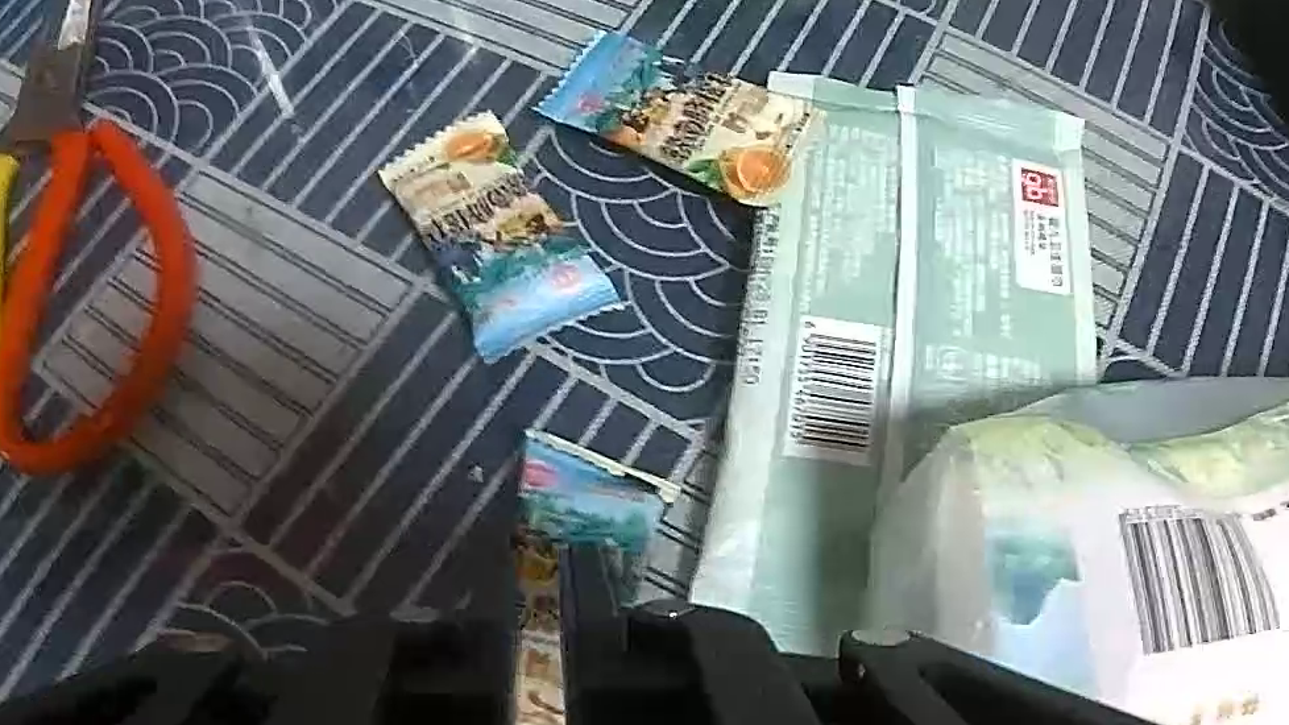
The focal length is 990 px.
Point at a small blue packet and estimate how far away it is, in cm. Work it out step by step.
Pixel: (510, 260)
Opposite edges: (438, 268), (550, 206)
Apparent span = sqrt((550 - 438)**2 + (268 - 206)**2) = 128 px
Actual span ~ 2.9 cm
Distance from the camera = focal length * actual span / apparent span = 990 * 2.9 / 128 = 22.4 cm
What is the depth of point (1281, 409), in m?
0.15
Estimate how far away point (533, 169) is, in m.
0.24
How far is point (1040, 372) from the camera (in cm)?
19.5
